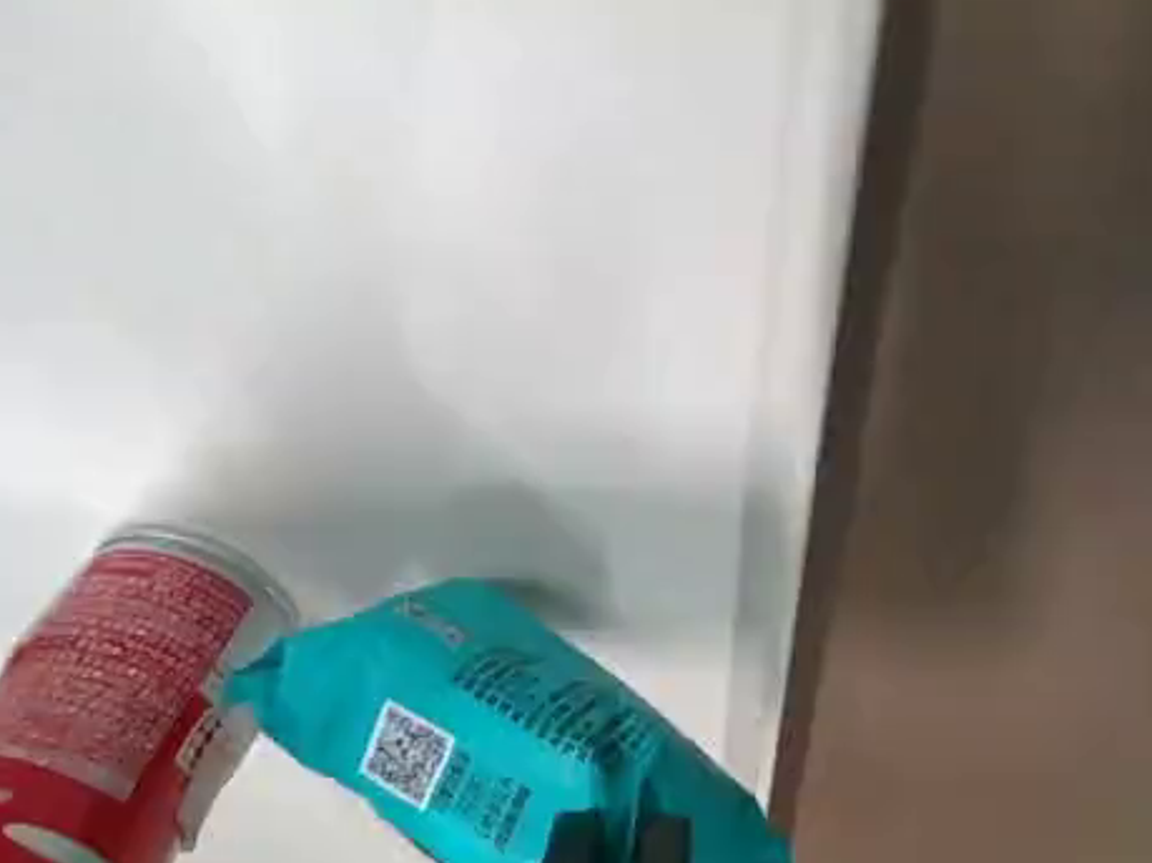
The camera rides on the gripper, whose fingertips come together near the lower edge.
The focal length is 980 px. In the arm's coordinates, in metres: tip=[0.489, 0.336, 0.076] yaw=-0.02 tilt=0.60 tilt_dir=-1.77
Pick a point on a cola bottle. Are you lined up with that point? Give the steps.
Cola bottle: pixel (46, 771)
Spot straight below the gripper: (680, 547)
Gap right in the picture ≈ -0.110 m
Gap up in the picture ≈ -0.006 m
Picture right, in the arm's axes = (cos(yaw), sin(yaw)) = (cos(-0.02), sin(-0.02)) = (1.000, -0.020)
Picture up, in the arm's axes = (-sin(yaw), cos(yaw)) = (0.020, 1.000)
Move = gap right · picture right + gap up · picture up = -0.110 · (1.000, -0.020) + (-0.006) · (0.020, 1.000) = (-0.110, -0.004) m
Target = tip + move = (0.489, 0.336) + (-0.110, -0.004) = (0.379, 0.332) m
Distance to move = √((-0.110)² + (-0.004)²) = 0.110 m
Lined up (within 0.02 m)? 0.110 ≥ 0.02, so no
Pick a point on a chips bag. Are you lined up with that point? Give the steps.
Chips bag: pixel (513, 728)
Spot straight below the gripper: (680, 547)
Gap right in the picture ≈ -0.019 m
Gap up in the picture ≈ 0.014 m (measured in the arm's xy plane; from this camera angle, the point appears below the landing spot)
Picture right, in the arm's axes = (cos(yaw), sin(yaw)) = (cos(-0.02), sin(-0.02)) = (1.000, -0.020)
Picture up, in the arm's axes = (-sin(yaw), cos(yaw)) = (0.020, 1.000)
Move = gap right · picture right + gap up · picture up = -0.019 · (1.000, -0.020) + 0.014 · (0.020, 1.000) = (-0.019, 0.014) m
Target = tip + move = (0.489, 0.336) + (-0.019, 0.014) = (0.470, 0.350) m
Distance to move = √((-0.019)² + 0.014²) = 0.024 m
Lined up (within 0.02 m)? 0.024 ≥ 0.02, so no
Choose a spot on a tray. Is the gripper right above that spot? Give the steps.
Tray: pixel (377, 189)
Spot straight below the gripper: (680, 547)
Gap right in the picture ≈ -0.051 m
Gap up in the picture ≈ 0.080 m
Picture right, in the arm's axes = (cos(yaw), sin(yaw)) = (cos(-0.02), sin(-0.02)) = (1.000, -0.020)
Picture up, in the arm's axes = (-sin(yaw), cos(yaw)) = (0.020, 1.000)
Move = gap right · picture right + gap up · picture up = -0.051 · (1.000, -0.020) + 0.080 · (0.020, 1.000) = (-0.049, 0.081) m
Target = tip + move = (0.489, 0.336) + (-0.049, 0.081) = (0.440, 0.417) m
Distance to move = √((-0.049)² + 0.081²) = 0.095 m
Lined up (within 0.02 m)? 0.095 ≥ 0.02, so no
